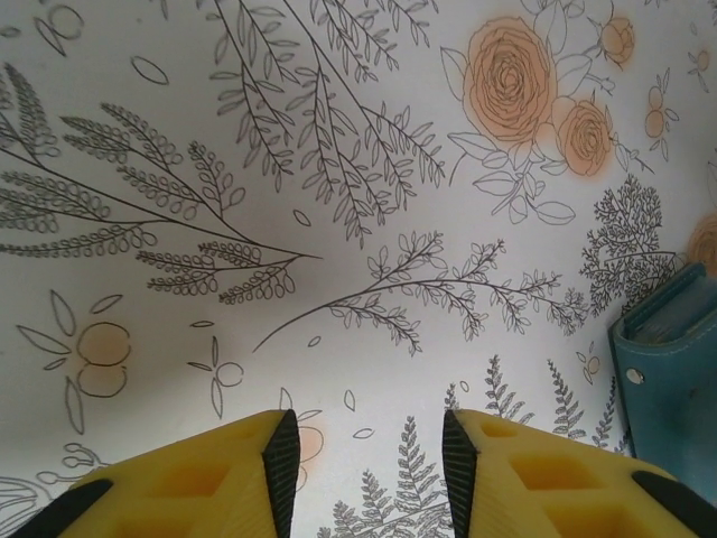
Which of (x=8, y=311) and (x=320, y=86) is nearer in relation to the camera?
(x=8, y=311)

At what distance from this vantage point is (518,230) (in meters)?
0.150

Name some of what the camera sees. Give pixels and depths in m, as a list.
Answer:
- card holder (672, 382): 0.165 m

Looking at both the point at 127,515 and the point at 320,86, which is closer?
the point at 127,515

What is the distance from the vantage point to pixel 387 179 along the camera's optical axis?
0.409 ft

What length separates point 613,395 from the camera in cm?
18.7

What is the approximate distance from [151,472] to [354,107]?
96mm

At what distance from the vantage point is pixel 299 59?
10.9cm

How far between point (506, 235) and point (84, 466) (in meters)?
0.135

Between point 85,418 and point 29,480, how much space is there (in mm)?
16

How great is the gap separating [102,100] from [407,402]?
0.374 feet

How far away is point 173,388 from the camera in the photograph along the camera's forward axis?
0.105m

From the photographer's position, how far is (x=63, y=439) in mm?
96

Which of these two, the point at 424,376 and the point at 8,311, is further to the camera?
the point at 424,376

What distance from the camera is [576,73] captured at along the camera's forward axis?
154 millimetres

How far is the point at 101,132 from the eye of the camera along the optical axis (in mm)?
92

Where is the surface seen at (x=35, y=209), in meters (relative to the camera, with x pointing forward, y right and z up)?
(0.089, -0.067, 0.012)

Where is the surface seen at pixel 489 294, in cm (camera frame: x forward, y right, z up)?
(14.8, 4.3, -0.8)
